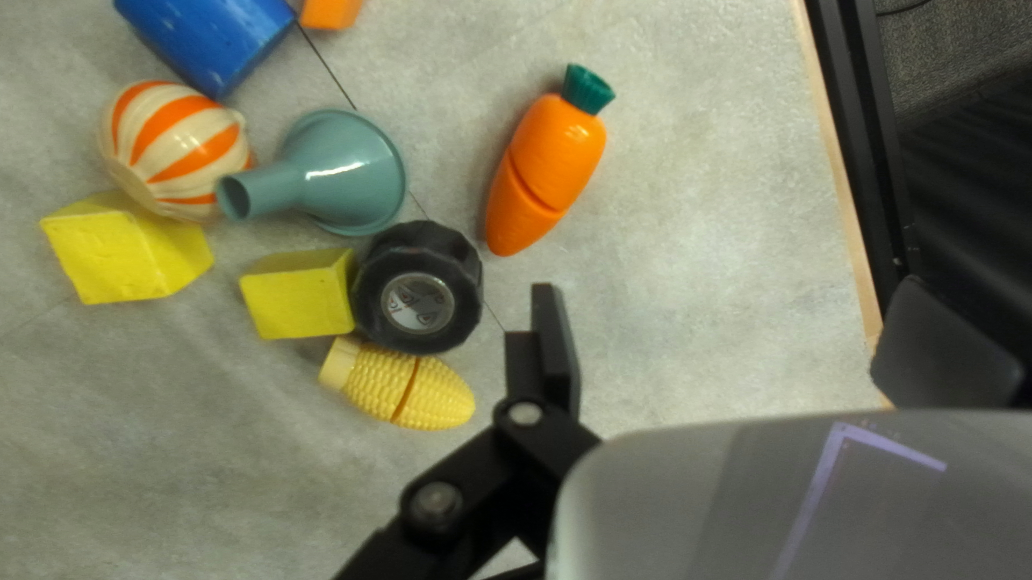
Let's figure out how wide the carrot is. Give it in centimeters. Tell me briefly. About 3.4 cm, judging by the image.
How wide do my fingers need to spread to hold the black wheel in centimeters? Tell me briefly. Looks like 5.3 cm.
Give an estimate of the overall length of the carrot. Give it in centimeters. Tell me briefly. Around 8.1 cm, longest side.
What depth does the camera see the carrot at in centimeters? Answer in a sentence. It's roughly 21.5 cm from the lens.
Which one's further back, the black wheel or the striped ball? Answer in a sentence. The farther one is the black wheel.
